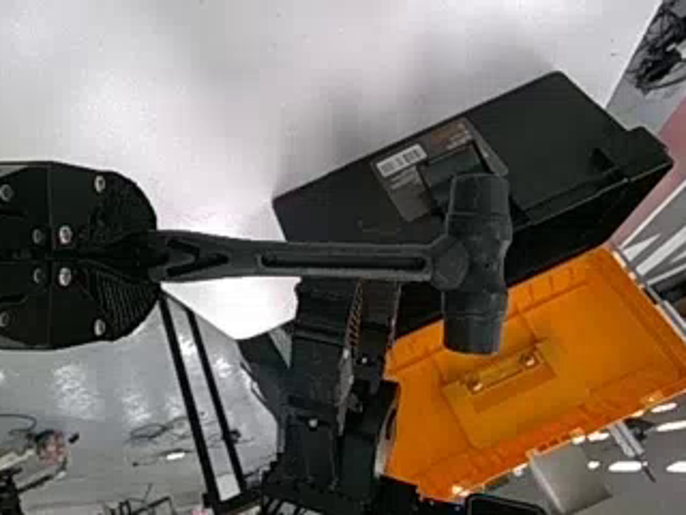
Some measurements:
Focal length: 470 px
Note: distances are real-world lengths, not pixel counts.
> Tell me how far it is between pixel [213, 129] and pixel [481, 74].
about 0.262 meters
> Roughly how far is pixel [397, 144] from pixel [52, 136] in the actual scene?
about 0.315 meters
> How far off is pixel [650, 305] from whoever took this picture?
about 0.556 meters
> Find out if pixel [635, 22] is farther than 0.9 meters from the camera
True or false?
false
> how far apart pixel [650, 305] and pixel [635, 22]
about 0.304 meters
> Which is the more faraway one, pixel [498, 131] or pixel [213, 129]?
pixel [498, 131]
